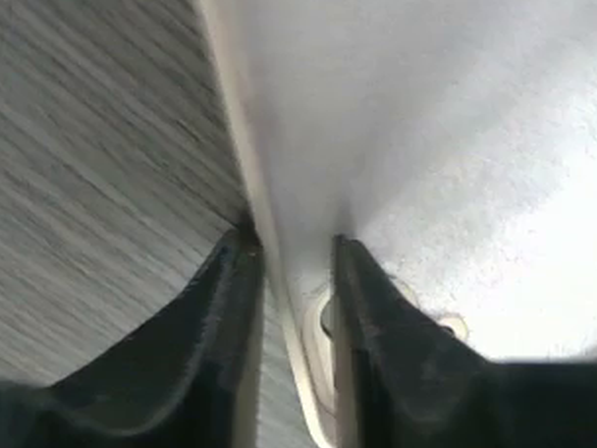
depth to the spot at column 491, row 333 ... 170 mm
the spot at column 124, row 433 camera depth ... 45 mm
more distant of the spot at column 484, row 350 / the spot at column 448, row 372 ... The spot at column 484, row 350
the spot at column 165, row 65 depth value ... 132 mm
d(the spot at column 491, row 333, the spot at column 484, row 350) ... 5 mm
Distance (the spot at column 124, row 433, the spot at column 448, row 372) ... 45 mm
depth at the spot at column 26, row 285 ... 154 mm
